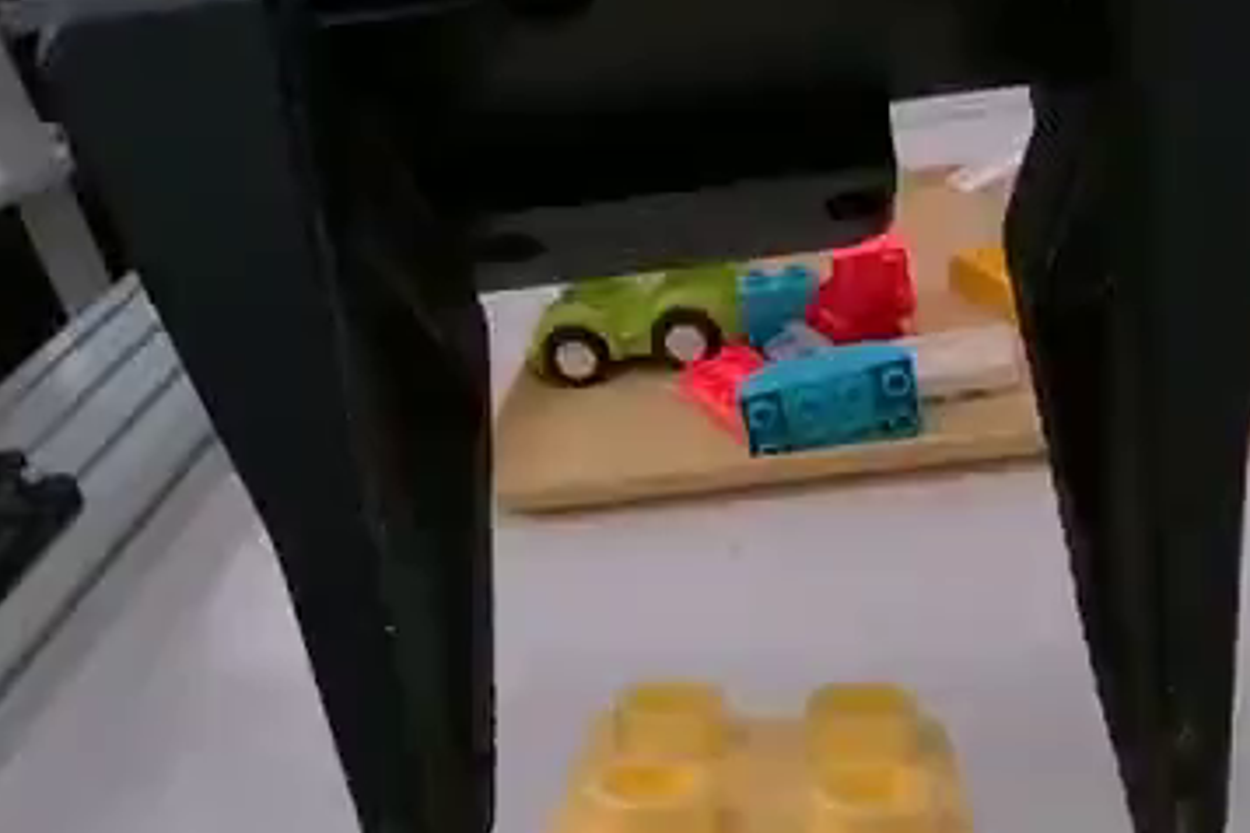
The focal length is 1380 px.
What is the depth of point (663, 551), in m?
0.468
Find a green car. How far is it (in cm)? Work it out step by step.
Position in the image: (667, 313)
Edge pixels: (533, 344), (736, 302)
Apparent size = √((736 − 533)² + (344 − 302)²) = 207 px
Real size ≈ 8.7 cm
Distance from the camera = focal length × real size ÷ apparent size = 1380 × 8.7 ÷ 207 = 58.0 cm
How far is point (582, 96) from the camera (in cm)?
13.6
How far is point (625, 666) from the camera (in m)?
0.419
